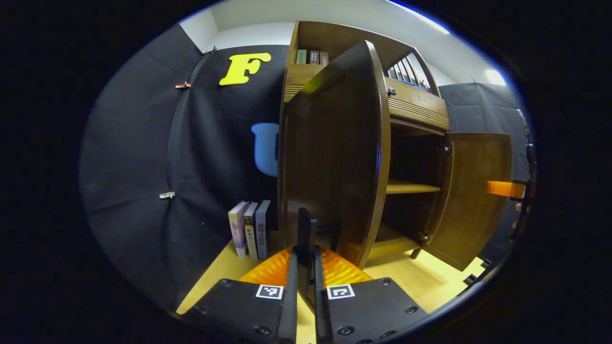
Q1. Checking: how far is the surface at 197,193 from my camera right now? (in millimetres) No need to be exact.
A1. 738 millimeters

Q2. Estimate the distance between the camera and the surface at 200,190. (in millimetres) No need to be exact.
A2. 742 millimeters

Q3. Please estimate how far the surface at 282,86 lies from the surface at 288,189. (in millimetres) No need to be exact.
A3. 731 millimeters

Q4. Find the depth of the surface at 282,86. (in millimetres) No need to be exact.
A4. 735 millimeters

